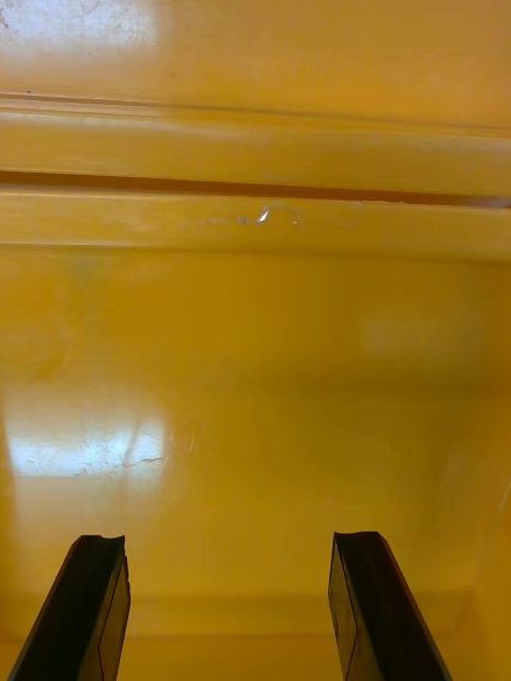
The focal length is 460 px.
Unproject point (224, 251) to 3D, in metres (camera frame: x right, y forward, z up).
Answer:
(-0.009, 0.129, 0.025)

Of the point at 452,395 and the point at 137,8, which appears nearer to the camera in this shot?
the point at 137,8

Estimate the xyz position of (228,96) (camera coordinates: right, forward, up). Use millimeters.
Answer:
(-10, 168, 91)

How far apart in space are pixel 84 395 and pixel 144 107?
13.1 cm

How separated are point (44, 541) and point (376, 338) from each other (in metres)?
0.214

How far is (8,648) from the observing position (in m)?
0.284

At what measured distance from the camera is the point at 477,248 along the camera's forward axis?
13.3 cm

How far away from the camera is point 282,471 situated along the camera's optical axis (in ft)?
0.803

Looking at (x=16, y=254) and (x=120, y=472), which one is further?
(x=120, y=472)

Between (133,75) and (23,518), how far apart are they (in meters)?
0.228

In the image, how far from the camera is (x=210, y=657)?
29.0cm

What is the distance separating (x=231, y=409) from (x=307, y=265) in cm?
8.0

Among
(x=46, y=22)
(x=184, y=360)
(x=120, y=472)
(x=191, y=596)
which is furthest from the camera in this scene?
(x=191, y=596)

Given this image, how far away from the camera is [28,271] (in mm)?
190

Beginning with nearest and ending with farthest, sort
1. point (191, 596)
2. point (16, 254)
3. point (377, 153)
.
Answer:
point (377, 153) → point (16, 254) → point (191, 596)

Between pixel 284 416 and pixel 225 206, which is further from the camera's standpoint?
pixel 284 416

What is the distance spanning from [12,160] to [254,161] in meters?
0.062

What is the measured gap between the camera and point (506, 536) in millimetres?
271

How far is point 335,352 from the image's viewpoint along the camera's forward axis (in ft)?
0.713

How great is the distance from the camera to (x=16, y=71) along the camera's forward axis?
15.9 cm

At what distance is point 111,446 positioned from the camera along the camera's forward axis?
230 millimetres

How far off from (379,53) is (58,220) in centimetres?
13.1

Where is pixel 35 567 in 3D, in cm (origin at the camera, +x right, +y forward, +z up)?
(-12.9, 26.3, -13.3)
